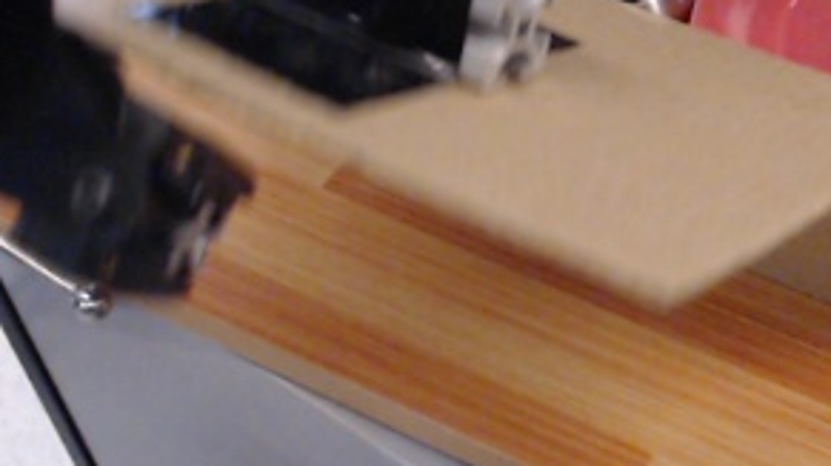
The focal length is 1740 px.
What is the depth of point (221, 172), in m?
0.295
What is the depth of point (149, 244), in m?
0.271
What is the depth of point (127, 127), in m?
0.273
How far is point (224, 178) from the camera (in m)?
0.297
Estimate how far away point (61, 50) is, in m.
0.264
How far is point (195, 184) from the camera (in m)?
0.288
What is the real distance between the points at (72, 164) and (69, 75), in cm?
1.4
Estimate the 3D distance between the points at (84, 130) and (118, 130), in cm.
1.5
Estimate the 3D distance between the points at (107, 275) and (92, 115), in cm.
3.2
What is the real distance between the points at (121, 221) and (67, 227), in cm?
2.1
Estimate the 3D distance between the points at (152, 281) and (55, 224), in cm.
2.6
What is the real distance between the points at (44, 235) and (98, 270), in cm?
1.0
